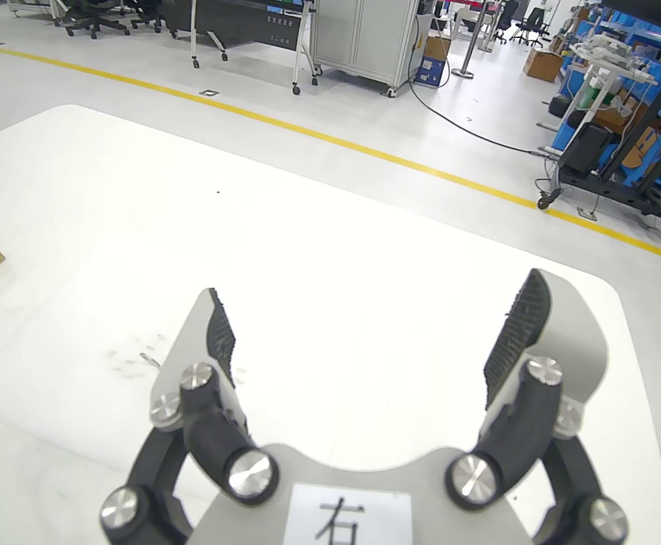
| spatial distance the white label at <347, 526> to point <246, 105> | 2918 mm |
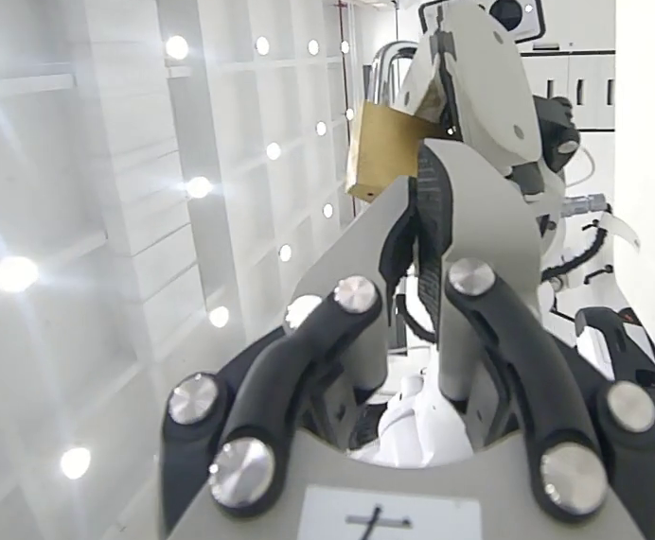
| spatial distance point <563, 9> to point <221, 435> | 2366 mm |
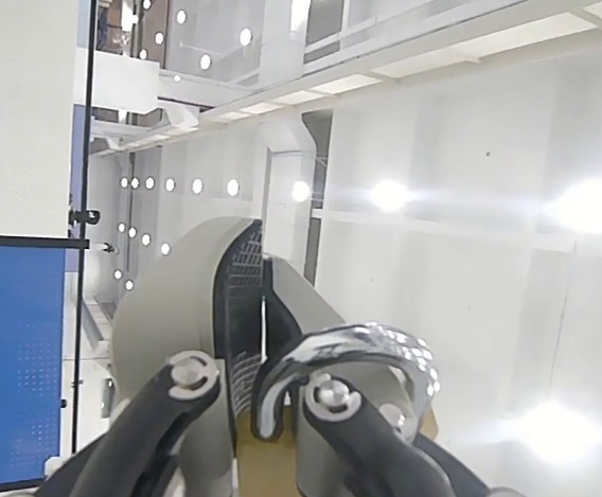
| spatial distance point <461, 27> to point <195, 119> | 3955 mm |
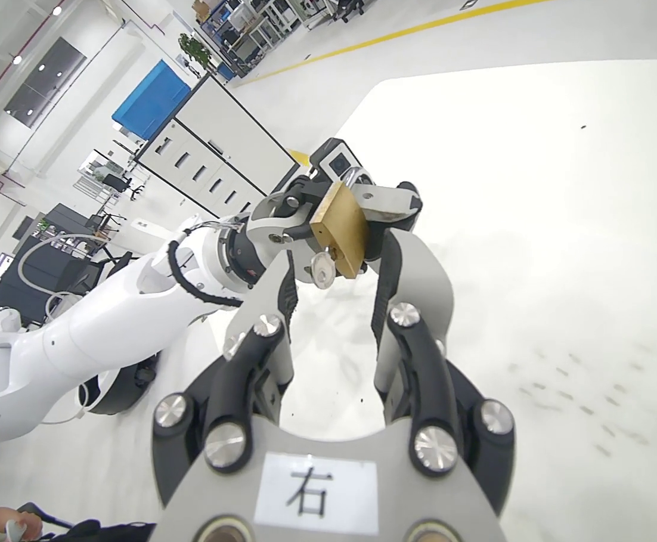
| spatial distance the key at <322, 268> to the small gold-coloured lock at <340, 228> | 24 mm |
